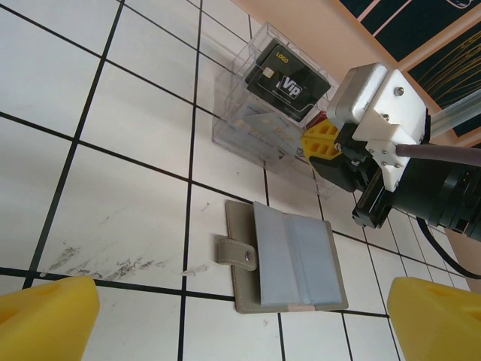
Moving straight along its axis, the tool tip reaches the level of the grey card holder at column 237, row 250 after 5.3 inches.
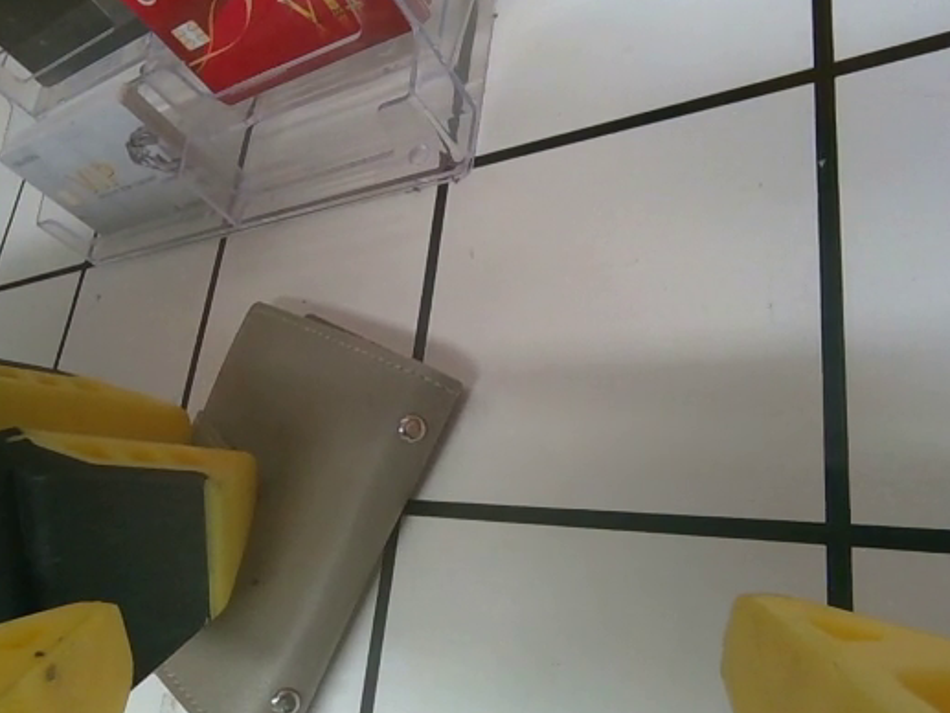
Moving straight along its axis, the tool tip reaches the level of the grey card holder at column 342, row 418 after 3.8 inches.
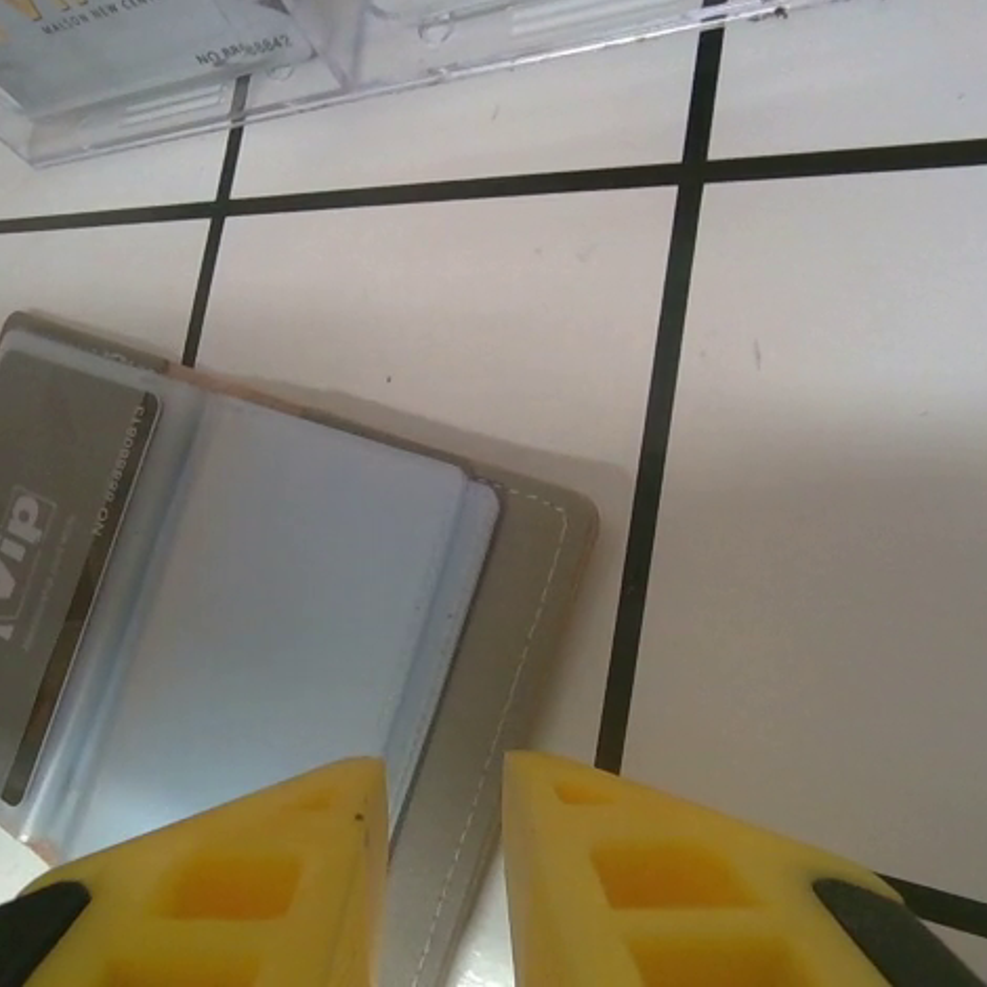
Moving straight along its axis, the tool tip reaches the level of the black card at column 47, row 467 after 3.5 inches.
